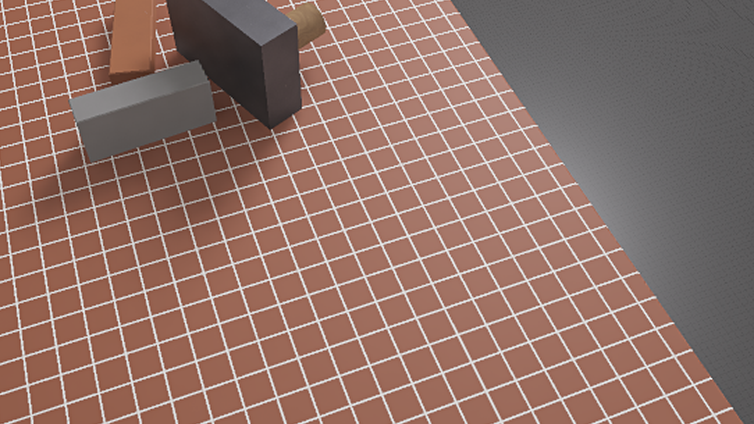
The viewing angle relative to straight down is 35 deg.
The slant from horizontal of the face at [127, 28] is 0 deg.
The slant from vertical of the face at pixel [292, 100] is 0 deg.
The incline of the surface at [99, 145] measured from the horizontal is 90 deg.
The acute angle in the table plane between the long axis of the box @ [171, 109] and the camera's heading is 61 deg.
